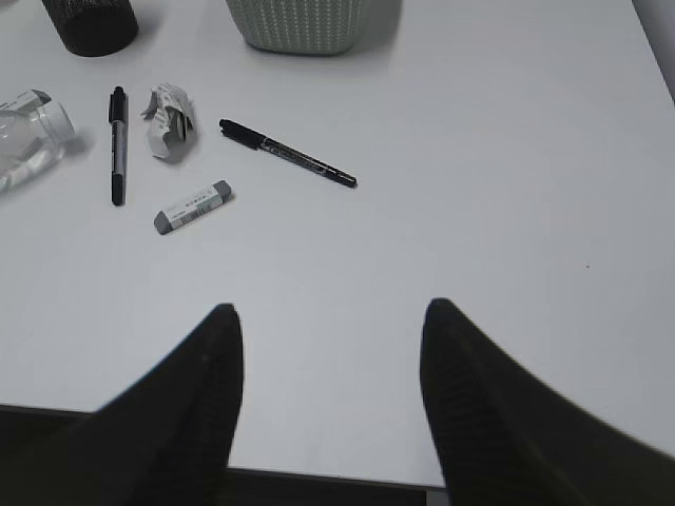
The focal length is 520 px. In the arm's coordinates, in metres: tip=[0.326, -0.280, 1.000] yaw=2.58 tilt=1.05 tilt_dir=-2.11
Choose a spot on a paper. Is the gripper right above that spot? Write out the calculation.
Paper: at (170, 110)
Where the gripper would land: (347, 499)
Offset right in the picture ≈ -0.139 m
Offset up in the picture ≈ 0.288 m
Picture right, in the arm's axes = (cos(yaw), sin(yaw)) = (cos(2.58), sin(2.58)) = (-0.846, 0.533)
Picture up, in the arm's axes = (-sin(yaw), cos(yaw)) = (-0.533, -0.846)
Move = offset right × picture right + offset up × picture up = -0.139 × (-0.846, 0.533) + 0.288 × (-0.533, -0.846) = (-0.036, -0.318) m
Goal = tip + move = (0.326, -0.280) + (-0.036, -0.318) = (0.290, -0.598) m
Distance to move = √((-0.036)² + (-0.318)²) = 0.320 m
Lined up (within 0.02 m)? 0.320 ≥ 0.02, so no
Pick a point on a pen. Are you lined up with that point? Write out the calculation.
Pen: at (245, 136)
Where the gripper would land: (347, 499)
Offset right in the picture ≈ -0.082 m
Offset up in the picture ≈ 0.285 m
Picture right, in the arm's axes = (cos(yaw), sin(yaw)) = (cos(2.58), sin(2.58)) = (-0.846, 0.533)
Picture up, in the arm's axes = (-sin(yaw), cos(yaw)) = (-0.533, -0.846)
Move = offset right × picture right + offset up × picture up = -0.082 × (-0.846, 0.533) + 0.285 × (-0.533, -0.846) = (-0.083, -0.285) m
Goal = tip + move = (0.326, -0.280) + (-0.083, -0.285) = (0.243, -0.565) m
Distance to move = √((-0.083)² + (-0.285)²) = 0.297 m
Lined up (within 0.02 m)? 0.297 ≥ 0.02, so no
